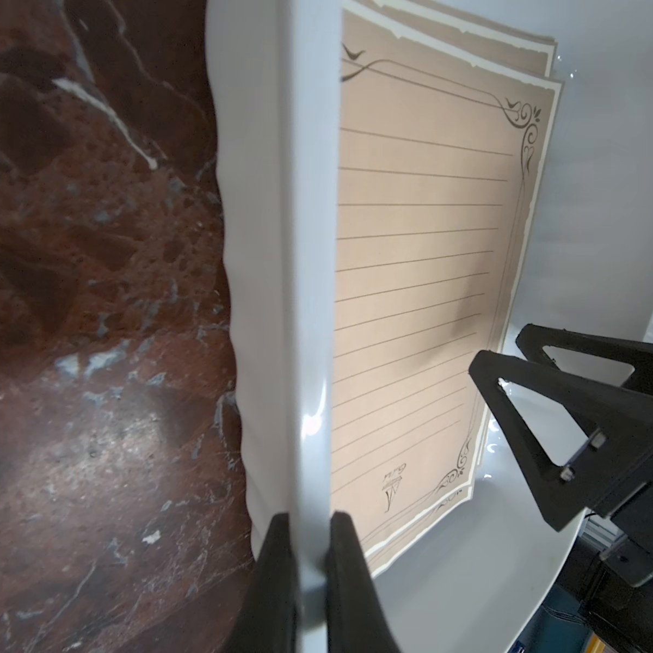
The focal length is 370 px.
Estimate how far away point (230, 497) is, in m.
0.155
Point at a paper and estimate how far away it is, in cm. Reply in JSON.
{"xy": [447, 118], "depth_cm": 15.8}
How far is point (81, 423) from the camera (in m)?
0.111
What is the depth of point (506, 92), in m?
0.176
